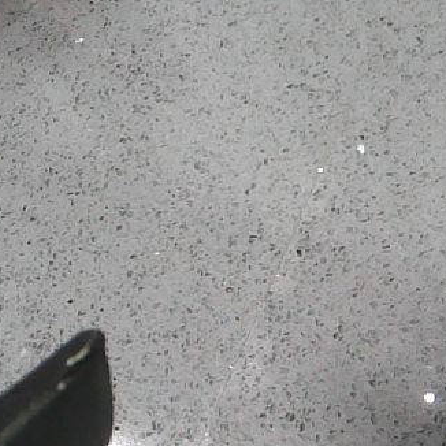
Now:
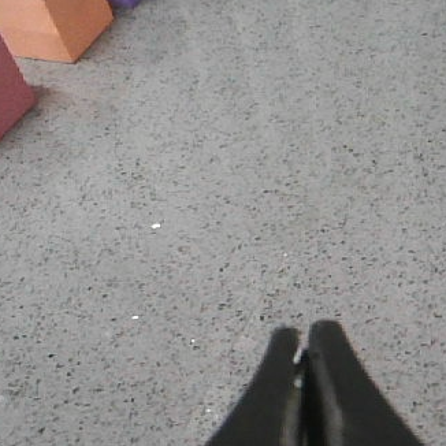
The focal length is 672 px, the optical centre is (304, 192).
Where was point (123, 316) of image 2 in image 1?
[144, 253]
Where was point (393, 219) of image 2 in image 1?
[445, 119]
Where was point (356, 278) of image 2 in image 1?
[404, 199]
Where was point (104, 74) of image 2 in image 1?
out of view
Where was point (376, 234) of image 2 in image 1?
[426, 141]
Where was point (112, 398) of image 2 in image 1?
[144, 351]
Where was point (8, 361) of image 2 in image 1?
[26, 309]
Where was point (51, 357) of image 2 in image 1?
[71, 303]
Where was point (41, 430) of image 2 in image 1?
hidden
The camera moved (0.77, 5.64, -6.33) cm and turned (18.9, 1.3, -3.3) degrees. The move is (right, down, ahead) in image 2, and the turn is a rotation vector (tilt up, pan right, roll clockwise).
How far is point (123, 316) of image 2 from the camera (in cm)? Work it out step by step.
Match in image 1: (144, 253)
Lens distortion: small
With the camera's turn undone = (144, 253) rotated by (-18.9, -1.3, 3.3) degrees = (102, 482)
Disparity in y = 482 − 316 = 166 px
Pixels from centre = 482 − 192 = 290 px
Depth = (focal length × move down − pixels from centre × move ahead) ÷ disparity = (672 × 5.64 − 290 × (-6.33)) ÷ 166 = (3790.08 − (-1835.7)) ÷ 166 = 5625.78 ÷ 166 = 33.9 cm
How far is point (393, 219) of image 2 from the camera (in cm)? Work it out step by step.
Match in image 1: (445, 119)
Lens distortion: small
With the camera's turn undone = (445, 119) rotated by (-18.9, -1.3, 3.3) degrees = (429, 351)
Disparity in y = 351 − 219 = 132 px
Pixels from centre = 351 − 192 = 159 px
Depth = (focal length × move down − pixels from centre × move ahead) ÷ disparity = (672 × 5.64 − 159 × (-6.33)) ÷ 132 = (3790.08 − (-1006.47)) ÷ 132 = 4796.55 ÷ 132 = 36.3 cm
